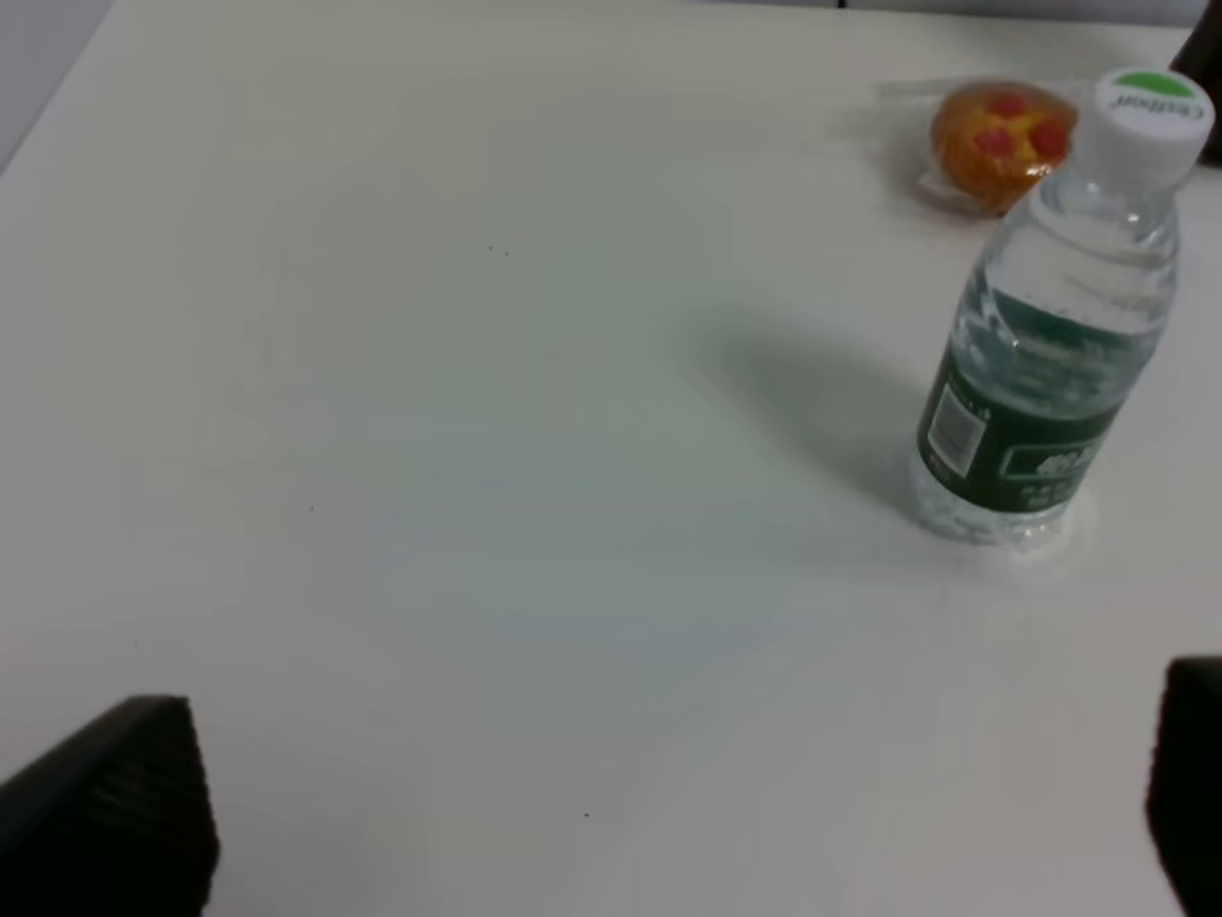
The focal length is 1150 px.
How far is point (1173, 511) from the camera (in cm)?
43.7
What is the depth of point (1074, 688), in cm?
39.1
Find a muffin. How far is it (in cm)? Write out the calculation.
Pixel: (995, 136)
Endpoints: (948, 184), (1042, 89)
Size in the image = sqrt((1042 - 948)^2 + (184 - 89)^2) = 134 px
Actual size ≈ 6.3 cm
Distance = focal length * actual size / size in the image = 1150 * 6.3 / 134 = 54.1 cm
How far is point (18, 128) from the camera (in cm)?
57.2
